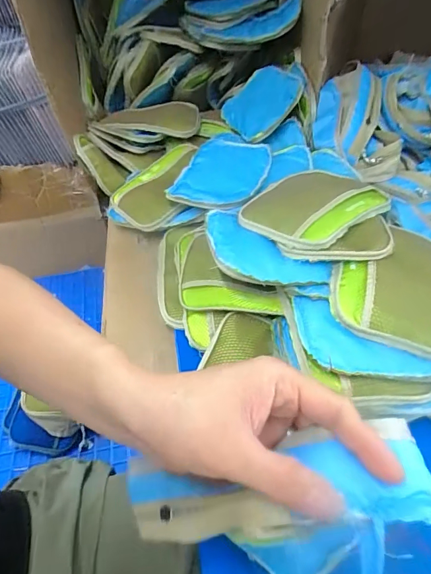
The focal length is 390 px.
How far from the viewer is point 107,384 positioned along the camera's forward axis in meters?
0.24

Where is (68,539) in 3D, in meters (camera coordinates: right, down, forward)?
(-0.133, 0.227, 0.362)

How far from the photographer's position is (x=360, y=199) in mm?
484

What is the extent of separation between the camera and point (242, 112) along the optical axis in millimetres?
788

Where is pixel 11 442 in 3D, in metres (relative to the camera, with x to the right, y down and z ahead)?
(-0.373, 0.283, 0.723)

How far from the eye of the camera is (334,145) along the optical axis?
617mm

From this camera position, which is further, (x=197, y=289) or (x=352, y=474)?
(x=197, y=289)

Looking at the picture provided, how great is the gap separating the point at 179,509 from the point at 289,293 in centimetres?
25.1

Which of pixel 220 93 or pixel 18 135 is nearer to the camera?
pixel 18 135

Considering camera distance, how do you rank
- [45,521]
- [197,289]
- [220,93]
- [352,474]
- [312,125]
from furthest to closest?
[220,93], [312,125], [197,289], [45,521], [352,474]

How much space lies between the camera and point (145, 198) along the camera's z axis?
0.65 m

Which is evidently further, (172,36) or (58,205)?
(58,205)

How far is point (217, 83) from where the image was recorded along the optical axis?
0.86 m

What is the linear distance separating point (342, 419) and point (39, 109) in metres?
0.82

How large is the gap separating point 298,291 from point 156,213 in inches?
11.80

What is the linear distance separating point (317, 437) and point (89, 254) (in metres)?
0.91

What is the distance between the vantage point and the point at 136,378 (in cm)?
24.4

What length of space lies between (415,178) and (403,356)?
371 millimetres

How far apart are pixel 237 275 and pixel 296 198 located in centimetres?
18.3

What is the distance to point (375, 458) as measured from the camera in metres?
0.23

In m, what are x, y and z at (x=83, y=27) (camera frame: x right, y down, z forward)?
(-0.291, -0.574, 0.835)

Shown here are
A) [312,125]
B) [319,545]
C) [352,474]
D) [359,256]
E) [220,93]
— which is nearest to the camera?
[352,474]

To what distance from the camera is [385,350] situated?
1.268ft
